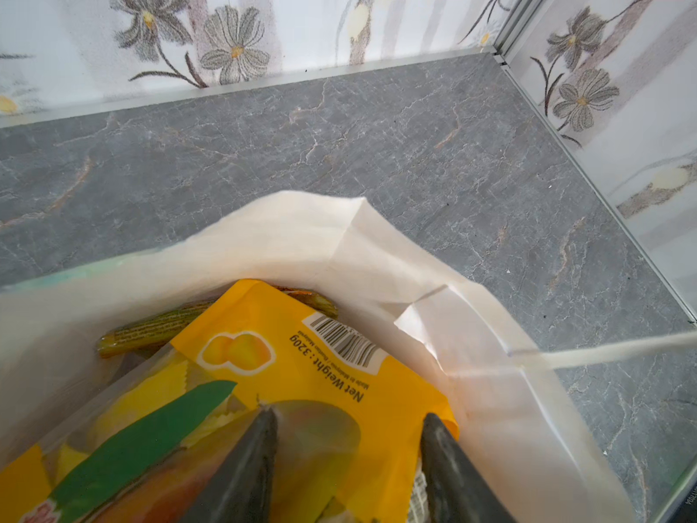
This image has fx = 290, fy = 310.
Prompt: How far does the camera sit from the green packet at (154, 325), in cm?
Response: Roughly 15.2 centimeters.

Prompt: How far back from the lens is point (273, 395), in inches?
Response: 4.6 inches, roughly.

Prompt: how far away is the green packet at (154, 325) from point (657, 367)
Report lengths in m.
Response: About 0.630 meters.

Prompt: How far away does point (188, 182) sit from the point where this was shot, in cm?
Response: About 36.3 centimeters from the camera.

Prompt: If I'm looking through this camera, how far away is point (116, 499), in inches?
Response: The depth is 3.6 inches.

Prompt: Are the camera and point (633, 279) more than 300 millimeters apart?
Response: yes

